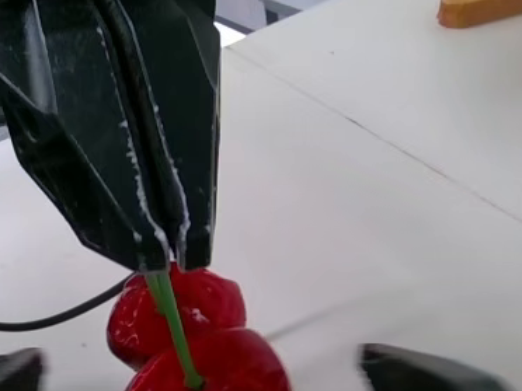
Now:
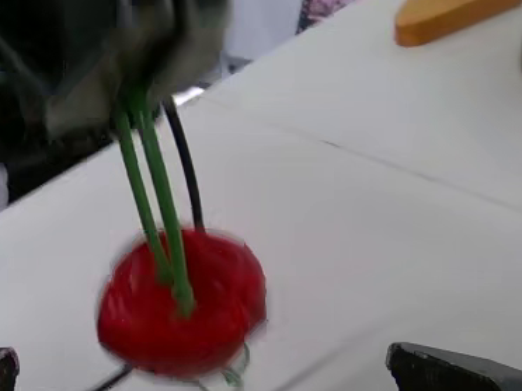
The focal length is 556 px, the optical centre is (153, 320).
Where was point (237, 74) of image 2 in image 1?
[276, 26]
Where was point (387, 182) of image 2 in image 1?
[400, 172]
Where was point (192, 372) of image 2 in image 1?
moved
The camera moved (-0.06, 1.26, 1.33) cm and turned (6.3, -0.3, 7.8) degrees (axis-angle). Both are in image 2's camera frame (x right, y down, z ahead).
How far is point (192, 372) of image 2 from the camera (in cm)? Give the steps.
Same point in image 1: it moved, so can't triangulate
Estimated depth ≈ 10.0 cm
